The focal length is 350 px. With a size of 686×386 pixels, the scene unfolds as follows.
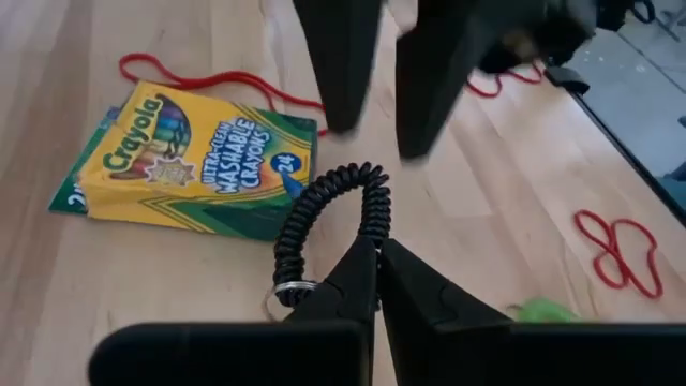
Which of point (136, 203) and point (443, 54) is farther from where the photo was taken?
point (136, 203)

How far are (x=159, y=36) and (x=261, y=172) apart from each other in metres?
0.155

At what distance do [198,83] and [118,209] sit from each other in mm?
109

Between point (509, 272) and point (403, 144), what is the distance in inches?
5.24

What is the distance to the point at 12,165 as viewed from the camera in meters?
0.163

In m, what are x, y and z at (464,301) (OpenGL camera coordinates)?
(0.022, -0.020, -0.065)

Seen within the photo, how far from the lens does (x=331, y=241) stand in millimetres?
189

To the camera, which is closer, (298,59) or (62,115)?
(62,115)

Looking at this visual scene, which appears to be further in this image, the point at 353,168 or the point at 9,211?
the point at 9,211

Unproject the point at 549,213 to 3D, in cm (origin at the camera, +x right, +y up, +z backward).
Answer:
(15.2, -1.3, -25.7)

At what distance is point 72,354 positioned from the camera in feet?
0.421

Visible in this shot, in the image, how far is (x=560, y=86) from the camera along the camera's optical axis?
0.397 m

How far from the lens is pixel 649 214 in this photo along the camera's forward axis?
0.967 ft

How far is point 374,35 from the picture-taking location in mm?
104

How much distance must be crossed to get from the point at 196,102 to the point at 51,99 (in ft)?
0.271

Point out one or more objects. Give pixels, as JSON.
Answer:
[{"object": "small metal ring", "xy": [295, 286]}]

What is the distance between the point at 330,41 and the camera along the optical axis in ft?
0.353

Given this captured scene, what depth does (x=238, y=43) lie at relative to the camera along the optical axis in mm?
270
